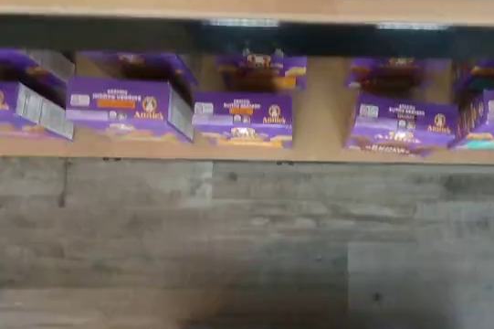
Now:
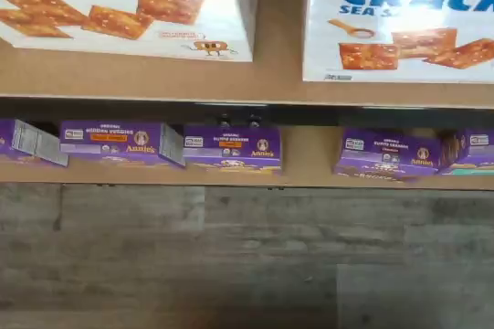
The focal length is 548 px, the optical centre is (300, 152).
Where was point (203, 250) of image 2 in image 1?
[210, 227]
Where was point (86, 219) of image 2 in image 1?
[91, 196]
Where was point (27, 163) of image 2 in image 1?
[32, 134]
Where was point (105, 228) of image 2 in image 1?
[110, 205]
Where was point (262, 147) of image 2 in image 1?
[274, 114]
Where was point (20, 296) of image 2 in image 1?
[24, 274]
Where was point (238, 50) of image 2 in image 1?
out of view
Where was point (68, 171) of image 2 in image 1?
[74, 144]
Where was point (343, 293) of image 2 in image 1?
[354, 271]
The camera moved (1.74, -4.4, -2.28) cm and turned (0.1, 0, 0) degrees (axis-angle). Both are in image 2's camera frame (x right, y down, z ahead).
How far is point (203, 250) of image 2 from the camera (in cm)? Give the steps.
In image 1: (210, 227)
Lens distortion: small
With the camera's turn undone = (210, 227) rotated by (-0.1, 0, 0) degrees = (210, 228)
Disparity in y = 228 - 250 = -22 px
Pixels from centre = 228 - 152 = 76 px
Depth = (focal length × move down - pixels from centre × move ahead) / disparity = (548 × (-4.4) - 76 × (-2.28)) / (-22) = (-2411.2 - (-173.28)) / (-22) = -2237.92 / (-22) = 101.7 cm
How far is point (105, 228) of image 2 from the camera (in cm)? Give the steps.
In image 1: (110, 205)
Lens distortion: small
With the camera's turn undone = (110, 205) rotated by (-0.1, 0, 0) degrees = (110, 206)
Disparity in y = 206 - 228 = -22 px
Pixels from centre = 206 - 152 = 54 px
Depth = (focal length × move down - pixels from centre × move ahead) / disparity = (548 × (-4.4) - 54 × (-2.28)) / (-22) = (-2411.2 - (-123.12)) / (-22) = -2288.08 / (-22) = 104.0 cm
